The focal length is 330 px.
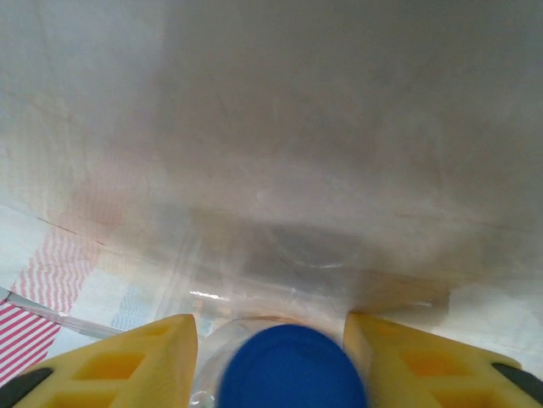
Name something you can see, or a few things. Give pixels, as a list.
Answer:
- clear blue-capped bottle (293, 367)

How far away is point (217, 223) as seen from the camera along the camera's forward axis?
0.203 ft

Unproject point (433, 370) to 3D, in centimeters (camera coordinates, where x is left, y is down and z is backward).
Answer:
(-3.6, 3.5, -7.0)

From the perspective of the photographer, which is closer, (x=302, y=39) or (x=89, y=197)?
(x=302, y=39)

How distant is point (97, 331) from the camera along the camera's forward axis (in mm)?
287

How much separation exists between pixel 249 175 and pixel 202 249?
0.033m

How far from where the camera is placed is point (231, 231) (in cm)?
6.4

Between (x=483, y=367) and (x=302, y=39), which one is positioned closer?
(x=302, y=39)

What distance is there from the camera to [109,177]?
0.056 meters

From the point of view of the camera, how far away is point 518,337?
0.076 m

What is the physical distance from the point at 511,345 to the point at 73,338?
1.269ft

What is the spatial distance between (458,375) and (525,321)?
0.83 inches

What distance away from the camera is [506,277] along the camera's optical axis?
0.180ft

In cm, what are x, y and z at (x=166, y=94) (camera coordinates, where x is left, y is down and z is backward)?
(1.1, -1.2, -3.8)

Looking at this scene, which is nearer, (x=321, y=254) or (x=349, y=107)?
(x=349, y=107)

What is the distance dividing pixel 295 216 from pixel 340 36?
0.100 feet

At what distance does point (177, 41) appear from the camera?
0.031m

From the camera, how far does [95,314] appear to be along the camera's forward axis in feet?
0.681
